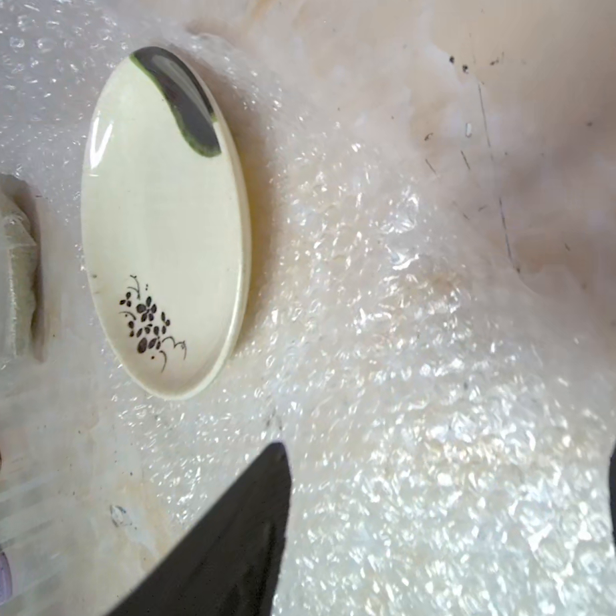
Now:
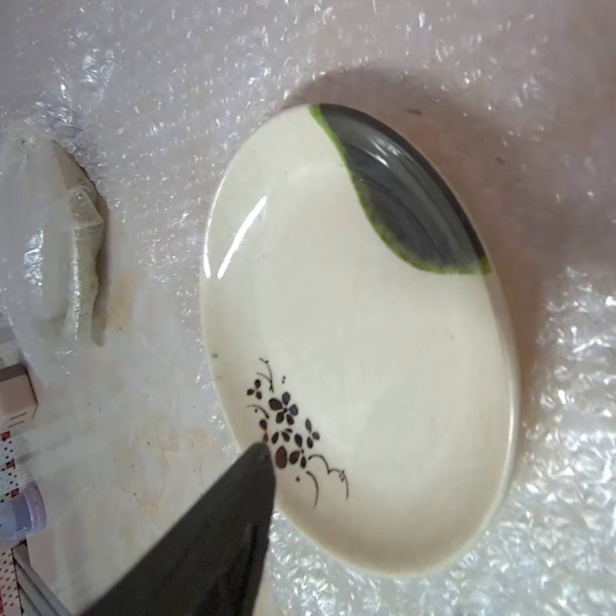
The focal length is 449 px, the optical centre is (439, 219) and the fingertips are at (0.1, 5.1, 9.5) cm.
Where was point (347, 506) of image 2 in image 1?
[184, 363]
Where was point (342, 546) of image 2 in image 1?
[175, 388]
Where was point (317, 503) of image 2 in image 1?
[164, 369]
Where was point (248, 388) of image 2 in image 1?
[121, 299]
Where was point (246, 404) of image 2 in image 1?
[119, 311]
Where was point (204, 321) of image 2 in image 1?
[85, 249]
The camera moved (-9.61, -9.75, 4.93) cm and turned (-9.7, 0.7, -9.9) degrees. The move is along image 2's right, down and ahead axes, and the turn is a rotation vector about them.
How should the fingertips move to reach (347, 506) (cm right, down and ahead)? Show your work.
Same point in image 1: (184, 363)
Lens distortion: small
Corrected for the turn = (184, 363) rotated by (9.7, -0.7, 9.9) degrees = (171, 239)
Parallax in y = 239 − 506 = -267 px
Pixels from centre = 239 − 219 = 20 px
Depth = (focal length × move down − pixels from centre × move ahead) ÷ parallax = (449 × (-9.75) − 20 × 4.93) ÷ (-267) = (-4377.75 − 98.6) ÷ (-267) = -4476.35 ÷ (-267) = 16.8 cm
Right of the camera ≈ -3.4 cm
Down from the camera ≈ 10.0 cm
Offset = (right, down, depth) − fingertips = (-3.4, 10.0, 16.8) − (0.1, 5.1, 9.5) = (-3.5, 4.9, 7.3) cm
Between the fingers? no
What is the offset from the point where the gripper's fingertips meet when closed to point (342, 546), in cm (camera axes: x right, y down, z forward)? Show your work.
Same point in image 1: (175, 388)
Lens distortion: small
Corrected for the turn = (175, 388) rotated by (9.7, -0.7, 9.9) degrees = (160, 261)
Parallax in y = 261 − 546 = -285 px
Pixels from centre = 261 − 219 = 42 px
Depth = (focal length × move down − pixels from centre × move ahead) ÷ parallax = (449 × (-9.75) − 42 × 4.93) ÷ (-285) = (-4377.75 − 207.06) ÷ (-285) = -4584.81 ÷ (-285) = 16.1 cm
Right of the camera ≈ -3.5 cm
Down from the camera ≈ 11.0 cm
Offset = (right, down, depth) − fingertips = (-3.5, 11.0, 16.1) − (0.1, 5.1, 9.5) = (-3.6, 5.9, 6.6) cm
Between the fingers? no
